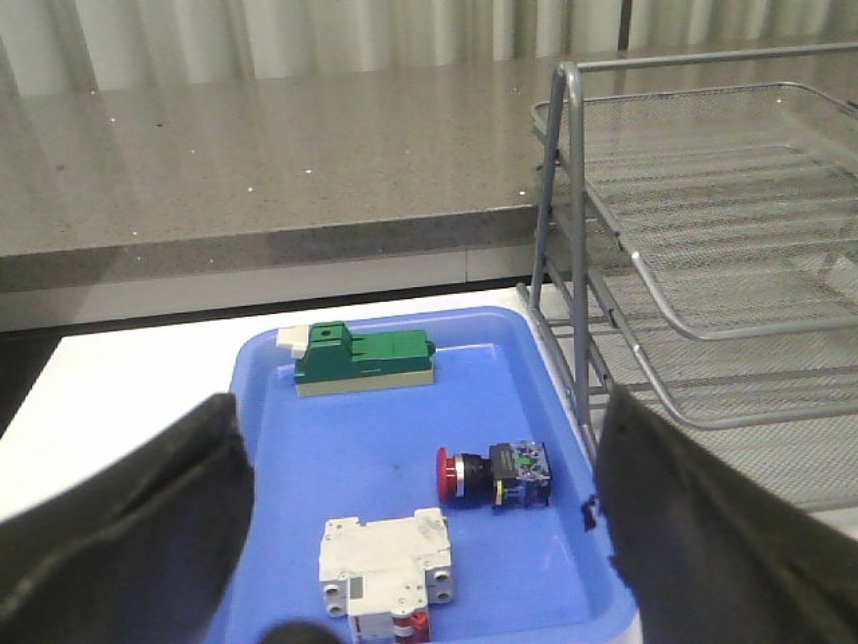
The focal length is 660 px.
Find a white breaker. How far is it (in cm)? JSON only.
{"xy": [382, 569], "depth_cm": 37.6}
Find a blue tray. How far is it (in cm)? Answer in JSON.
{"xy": [343, 455], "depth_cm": 50.1}
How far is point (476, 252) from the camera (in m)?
0.677
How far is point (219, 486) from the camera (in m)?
0.093
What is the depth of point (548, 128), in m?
0.495
